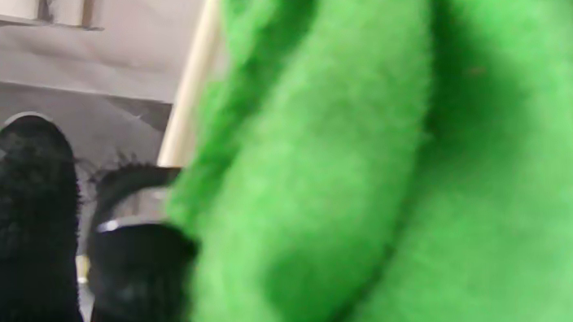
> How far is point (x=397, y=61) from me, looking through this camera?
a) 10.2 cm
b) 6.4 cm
b)
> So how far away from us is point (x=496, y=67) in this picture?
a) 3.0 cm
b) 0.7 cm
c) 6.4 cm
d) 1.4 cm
c)
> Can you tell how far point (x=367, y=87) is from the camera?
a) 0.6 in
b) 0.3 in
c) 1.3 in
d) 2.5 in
d)
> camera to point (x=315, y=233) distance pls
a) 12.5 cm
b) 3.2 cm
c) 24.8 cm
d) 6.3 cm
d)
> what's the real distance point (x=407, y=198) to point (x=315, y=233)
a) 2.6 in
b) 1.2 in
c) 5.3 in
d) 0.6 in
d)
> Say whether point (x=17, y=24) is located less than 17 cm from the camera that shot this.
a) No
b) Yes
a)
